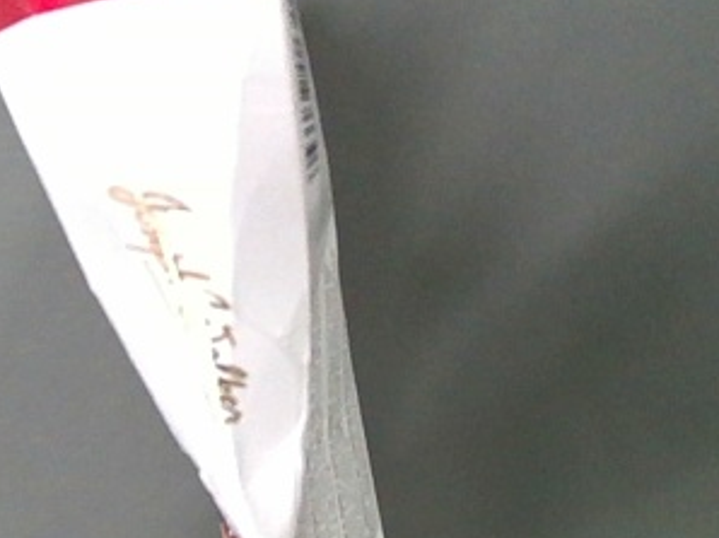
**Give me the depth of the red cookie box at column 172, row 201. [inches] Answer in JSON.**
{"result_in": 5.3}

**Does the spot at pixel column 671, row 162 or the spot at pixel column 97, row 283 sit farther from the camera? Answer in JSON.**
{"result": "spot at pixel column 671, row 162"}

**How far do you reckon the spot at pixel column 372, row 119 is from the red cookie box at column 172, row 201, in inches? Answer in JSON.**
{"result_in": 5.9}

**depth of the spot at pixel column 536, row 454
[inches] Answer in JSON.**
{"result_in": 12.0}

**please estimate depth for the spot at pixel column 68, row 481
[inches] Answer in JSON.**
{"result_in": 11.4}

**What's the distance from my viewpoint to the spot at pixel column 208, row 8, in inches? Answer in JSON.**
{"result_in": 5.2}

**depth of the spot at pixel column 614, row 148
[inches] Answer in JSON.**
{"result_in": 11.4}

